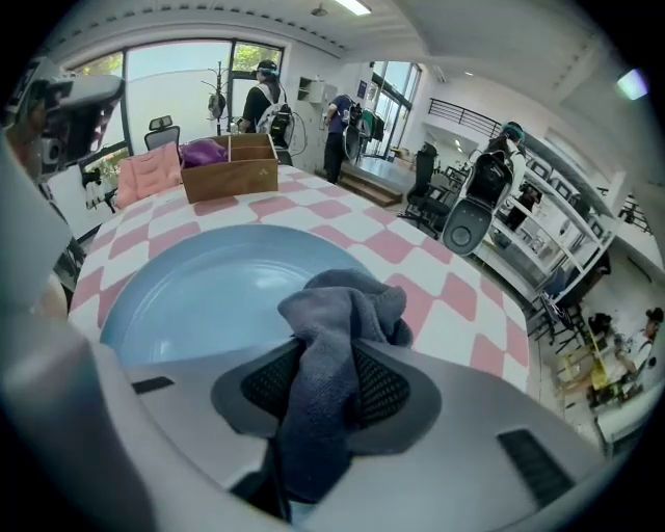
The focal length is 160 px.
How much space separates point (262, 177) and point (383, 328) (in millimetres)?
340

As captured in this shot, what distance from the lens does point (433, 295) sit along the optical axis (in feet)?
0.60

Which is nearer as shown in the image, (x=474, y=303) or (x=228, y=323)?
(x=228, y=323)

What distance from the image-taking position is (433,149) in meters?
1.55

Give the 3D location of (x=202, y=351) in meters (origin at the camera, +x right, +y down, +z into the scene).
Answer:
(-0.101, 0.070, 0.093)

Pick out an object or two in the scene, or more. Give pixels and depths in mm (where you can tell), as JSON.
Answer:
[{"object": "cloth", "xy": [343, 312]}, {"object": "plate", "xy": [197, 300], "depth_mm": 121}]

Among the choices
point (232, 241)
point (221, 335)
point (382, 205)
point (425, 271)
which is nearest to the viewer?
point (221, 335)

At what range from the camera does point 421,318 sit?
155 mm

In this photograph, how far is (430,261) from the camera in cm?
23.2

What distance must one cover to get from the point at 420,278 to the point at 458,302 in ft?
0.22

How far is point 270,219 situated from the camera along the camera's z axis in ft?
0.78

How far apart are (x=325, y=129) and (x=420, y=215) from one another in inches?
97.47

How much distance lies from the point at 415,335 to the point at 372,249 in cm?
12.9

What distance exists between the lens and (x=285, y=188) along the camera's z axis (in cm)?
34.0

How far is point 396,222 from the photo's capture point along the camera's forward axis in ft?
1.00

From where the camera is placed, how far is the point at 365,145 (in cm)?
404.2

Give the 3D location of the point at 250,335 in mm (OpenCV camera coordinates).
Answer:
(-68, 63, 120)
